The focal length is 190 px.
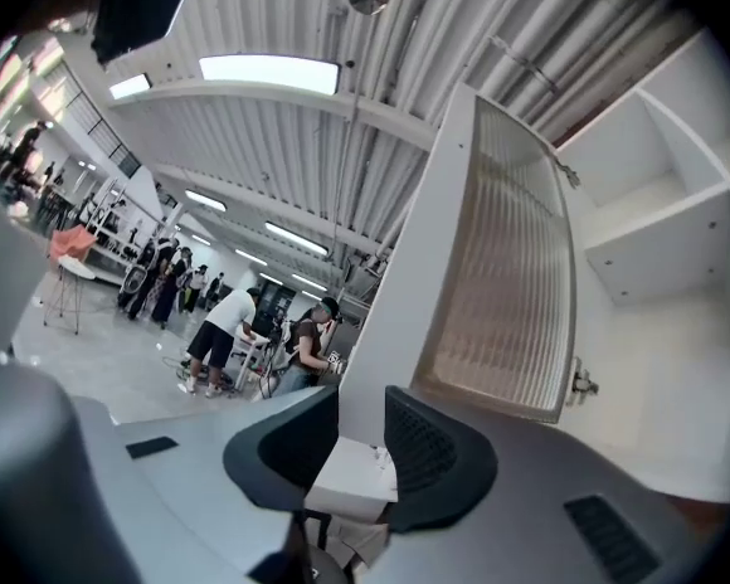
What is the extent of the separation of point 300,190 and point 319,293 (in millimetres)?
2079

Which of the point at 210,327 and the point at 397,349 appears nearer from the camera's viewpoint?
the point at 397,349

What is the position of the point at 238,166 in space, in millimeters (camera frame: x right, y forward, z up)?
(-1914, 2303, 1927)

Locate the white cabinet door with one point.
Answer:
(488,271)

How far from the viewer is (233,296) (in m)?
2.141

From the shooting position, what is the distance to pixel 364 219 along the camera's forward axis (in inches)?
104.33

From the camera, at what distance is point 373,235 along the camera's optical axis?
294.9 centimetres

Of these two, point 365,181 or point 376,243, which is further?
point 376,243

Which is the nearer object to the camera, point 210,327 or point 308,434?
point 308,434

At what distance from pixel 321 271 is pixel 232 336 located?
2175mm

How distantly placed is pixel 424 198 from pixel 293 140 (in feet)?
7.665

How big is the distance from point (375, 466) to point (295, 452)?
1.114 metres

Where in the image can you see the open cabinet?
(670, 271)

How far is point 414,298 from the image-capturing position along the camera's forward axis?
0.386ft

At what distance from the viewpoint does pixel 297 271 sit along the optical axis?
3.827 m

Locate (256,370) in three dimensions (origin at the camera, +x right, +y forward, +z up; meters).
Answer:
(-1.564, 2.391, -1.122)

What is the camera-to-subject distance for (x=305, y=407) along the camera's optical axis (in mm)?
75

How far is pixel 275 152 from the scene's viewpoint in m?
1.911

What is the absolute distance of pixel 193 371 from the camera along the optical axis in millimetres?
1643
